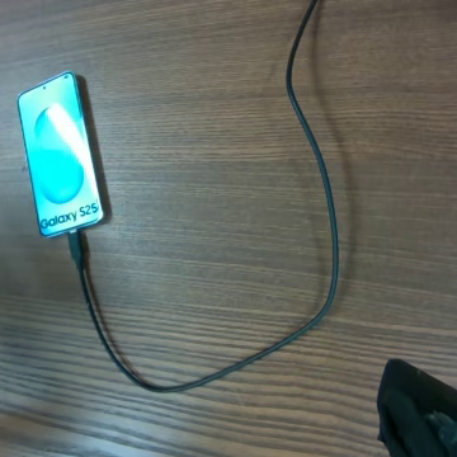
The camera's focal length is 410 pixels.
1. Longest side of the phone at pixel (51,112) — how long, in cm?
14.3cm
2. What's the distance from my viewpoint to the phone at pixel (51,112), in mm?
385mm
